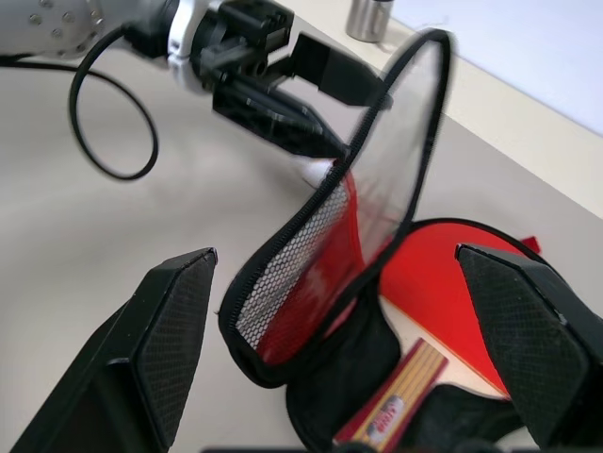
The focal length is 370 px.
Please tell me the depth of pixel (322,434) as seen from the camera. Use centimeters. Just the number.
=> 23.6
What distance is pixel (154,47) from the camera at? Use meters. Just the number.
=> 0.229
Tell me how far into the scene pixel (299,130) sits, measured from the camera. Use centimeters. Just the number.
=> 18.7
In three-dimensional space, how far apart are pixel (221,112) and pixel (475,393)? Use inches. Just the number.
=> 10.3
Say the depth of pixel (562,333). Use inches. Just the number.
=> 2.5
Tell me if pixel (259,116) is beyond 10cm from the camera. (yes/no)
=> Yes.
